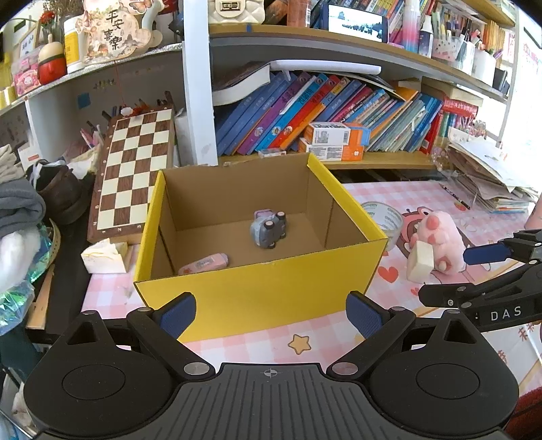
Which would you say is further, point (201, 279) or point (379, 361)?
point (201, 279)

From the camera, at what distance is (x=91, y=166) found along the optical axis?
1.463 feet

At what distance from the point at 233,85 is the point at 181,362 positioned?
0.477 m

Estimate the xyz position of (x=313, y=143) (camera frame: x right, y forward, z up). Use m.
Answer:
(0.087, 0.508, 0.192)

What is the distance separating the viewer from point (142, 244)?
0.219m

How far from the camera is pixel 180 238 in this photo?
399 millimetres

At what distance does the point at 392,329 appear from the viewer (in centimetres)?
7.6

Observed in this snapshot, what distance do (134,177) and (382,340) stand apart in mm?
433

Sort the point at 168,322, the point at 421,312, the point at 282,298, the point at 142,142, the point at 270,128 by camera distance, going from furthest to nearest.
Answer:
1. the point at 270,128
2. the point at 142,142
3. the point at 421,312
4. the point at 282,298
5. the point at 168,322

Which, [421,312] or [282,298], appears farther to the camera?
[421,312]

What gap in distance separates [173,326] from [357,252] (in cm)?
18.1

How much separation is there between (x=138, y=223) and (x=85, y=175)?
0.242 m

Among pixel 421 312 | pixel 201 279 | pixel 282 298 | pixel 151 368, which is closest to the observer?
pixel 151 368

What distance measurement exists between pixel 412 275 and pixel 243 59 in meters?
0.652

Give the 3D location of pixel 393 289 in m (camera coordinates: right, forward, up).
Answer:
(0.175, 0.328, -0.080)

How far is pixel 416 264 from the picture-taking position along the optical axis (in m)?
0.320

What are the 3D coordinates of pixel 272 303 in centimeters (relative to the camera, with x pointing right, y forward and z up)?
(0.1, 24.7, -7.1)

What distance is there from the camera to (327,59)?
0.581 m

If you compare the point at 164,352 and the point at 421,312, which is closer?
the point at 164,352

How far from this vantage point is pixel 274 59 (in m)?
0.575

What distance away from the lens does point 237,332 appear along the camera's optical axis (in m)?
0.272

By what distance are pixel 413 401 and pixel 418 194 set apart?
2.004ft

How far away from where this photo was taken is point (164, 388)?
49 millimetres
